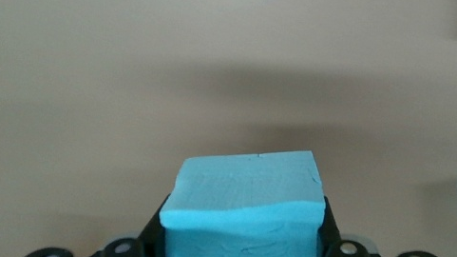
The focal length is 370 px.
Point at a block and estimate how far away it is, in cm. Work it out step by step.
Location: (242, 215)
Endpoints: (162, 225), (320, 225)
Span in pixels = 320 - 162 = 158 px
Actual span: about 5.6 cm
Depth = focal length * actual span / span in pixels = 370 * 5.6 / 158 = 13.1 cm
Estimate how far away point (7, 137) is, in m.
0.357
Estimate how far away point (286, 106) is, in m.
0.370
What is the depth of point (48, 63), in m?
0.347
